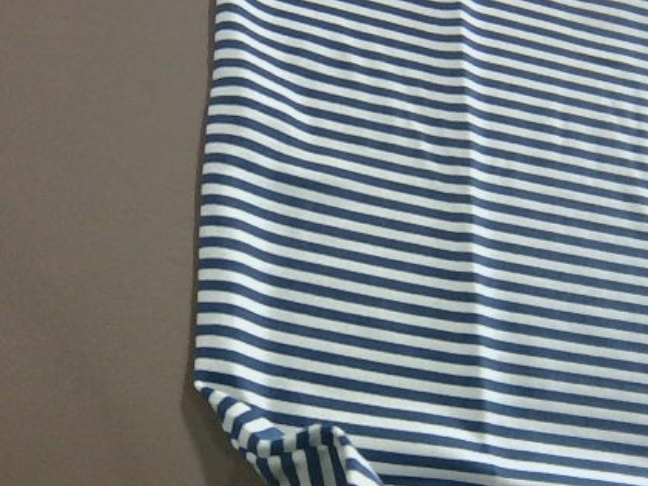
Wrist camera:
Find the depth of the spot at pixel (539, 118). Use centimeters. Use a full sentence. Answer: The spot at pixel (539, 118) has a depth from the camera of 24.4 cm.
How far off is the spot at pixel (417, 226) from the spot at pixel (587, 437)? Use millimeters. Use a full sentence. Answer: The spot at pixel (417, 226) lies at a distance from the spot at pixel (587, 437) of about 79 mm.
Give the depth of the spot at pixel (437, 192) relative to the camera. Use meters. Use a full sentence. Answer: From the viewpoint of this photo, the spot at pixel (437, 192) is 0.225 m away.
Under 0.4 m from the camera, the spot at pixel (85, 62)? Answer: yes
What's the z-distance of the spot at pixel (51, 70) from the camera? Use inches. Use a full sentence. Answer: The distance between the lens and the spot at pixel (51, 70) is 8.1 in.
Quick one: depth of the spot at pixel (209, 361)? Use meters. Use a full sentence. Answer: Looking through the camera, the spot at pixel (209, 361) is about 0.190 m away.
